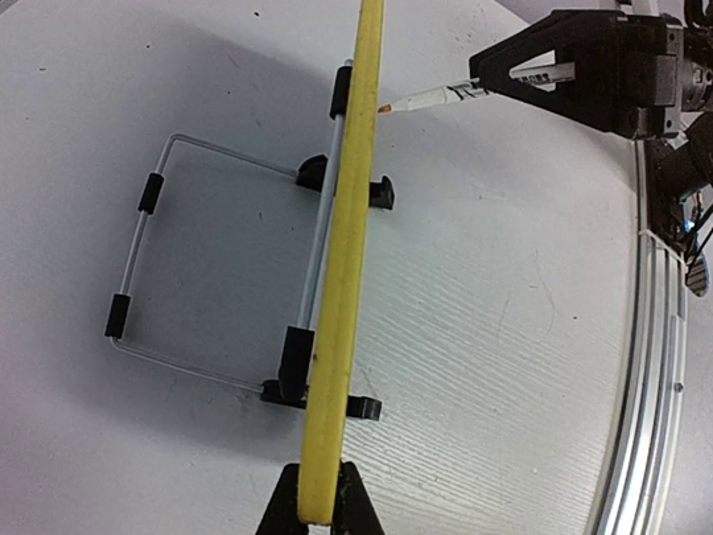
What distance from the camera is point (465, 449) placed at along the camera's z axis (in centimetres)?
30.2

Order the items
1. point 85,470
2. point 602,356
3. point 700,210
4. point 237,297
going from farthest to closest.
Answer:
point 700,210
point 602,356
point 237,297
point 85,470

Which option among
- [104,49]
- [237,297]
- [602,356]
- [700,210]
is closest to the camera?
[237,297]

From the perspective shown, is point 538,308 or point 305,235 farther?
point 538,308

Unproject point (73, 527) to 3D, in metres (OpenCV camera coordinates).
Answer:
(-0.162, 0.156, 0.196)

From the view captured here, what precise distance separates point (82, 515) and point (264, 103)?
0.324 metres

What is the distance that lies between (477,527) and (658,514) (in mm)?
224

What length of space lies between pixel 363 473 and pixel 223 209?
201 mm

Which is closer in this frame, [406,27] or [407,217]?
[407,217]

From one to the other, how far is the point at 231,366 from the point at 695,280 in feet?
1.833

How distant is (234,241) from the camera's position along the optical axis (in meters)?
0.294

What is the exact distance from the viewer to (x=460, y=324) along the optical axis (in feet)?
1.100

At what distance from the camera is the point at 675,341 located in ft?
1.359

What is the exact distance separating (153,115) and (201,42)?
92 mm

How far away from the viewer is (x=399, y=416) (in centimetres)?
29.3

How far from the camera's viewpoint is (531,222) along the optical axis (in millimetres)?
402

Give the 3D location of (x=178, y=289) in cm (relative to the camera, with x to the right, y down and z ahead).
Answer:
(-11.2, 1.5, 27.0)

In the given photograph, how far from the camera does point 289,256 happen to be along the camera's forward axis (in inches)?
12.00

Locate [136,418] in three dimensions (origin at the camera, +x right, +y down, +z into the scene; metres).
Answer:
(-0.129, 0.091, 0.234)

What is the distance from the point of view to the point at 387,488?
0.274m

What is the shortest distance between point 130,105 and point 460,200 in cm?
28.1

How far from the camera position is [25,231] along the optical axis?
0.241 metres

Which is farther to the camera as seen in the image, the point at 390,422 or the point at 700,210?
the point at 700,210
